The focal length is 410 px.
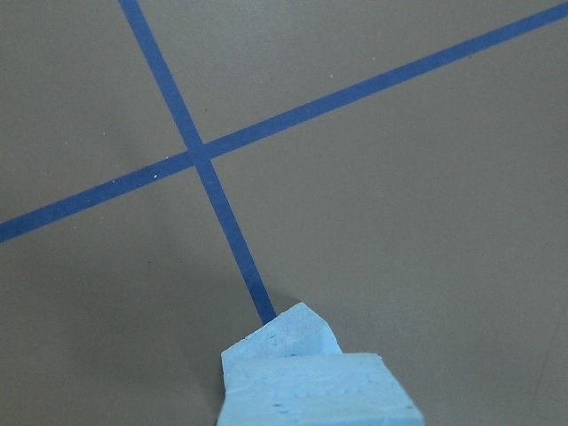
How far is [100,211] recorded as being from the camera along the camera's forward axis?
0.240 metres

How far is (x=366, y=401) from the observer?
147mm

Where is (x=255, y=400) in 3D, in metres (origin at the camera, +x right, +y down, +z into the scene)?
(-0.011, 0.069, 0.152)

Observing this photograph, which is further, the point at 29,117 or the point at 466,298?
the point at 466,298

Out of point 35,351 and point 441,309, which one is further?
point 441,309

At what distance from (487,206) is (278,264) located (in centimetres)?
15.2

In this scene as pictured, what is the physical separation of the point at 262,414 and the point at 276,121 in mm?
175

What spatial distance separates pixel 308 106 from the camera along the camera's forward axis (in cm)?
26.5

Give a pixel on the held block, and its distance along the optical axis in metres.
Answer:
(320, 396), 0.152 metres

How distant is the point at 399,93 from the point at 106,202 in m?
0.200

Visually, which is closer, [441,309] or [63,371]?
[63,371]

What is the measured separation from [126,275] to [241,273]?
0.068 meters

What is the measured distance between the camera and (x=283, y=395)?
0.508 ft

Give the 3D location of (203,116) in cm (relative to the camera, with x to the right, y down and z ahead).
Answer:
(-4.9, -6.0, 25.3)

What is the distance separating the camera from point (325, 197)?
265mm

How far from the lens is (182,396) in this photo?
0.806 ft

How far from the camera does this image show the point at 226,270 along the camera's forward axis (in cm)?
25.3

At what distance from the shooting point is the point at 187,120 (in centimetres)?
25.1
